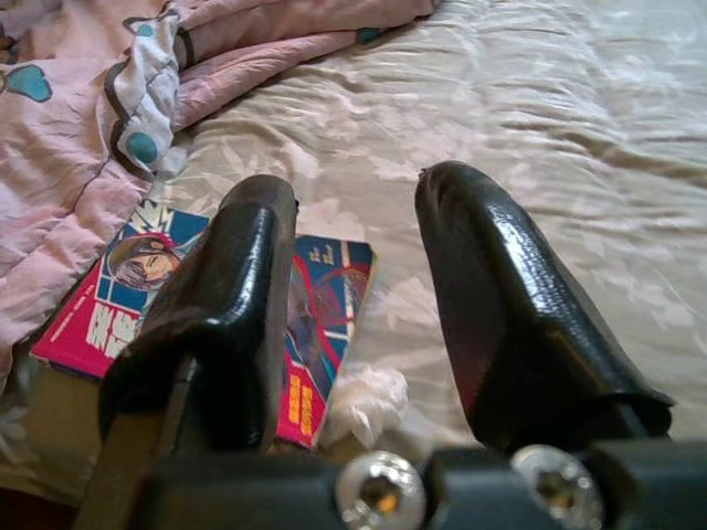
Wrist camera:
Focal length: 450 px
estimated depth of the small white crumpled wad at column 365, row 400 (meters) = 0.265
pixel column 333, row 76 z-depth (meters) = 0.528
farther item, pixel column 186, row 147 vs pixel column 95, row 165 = pixel column 186, row 147
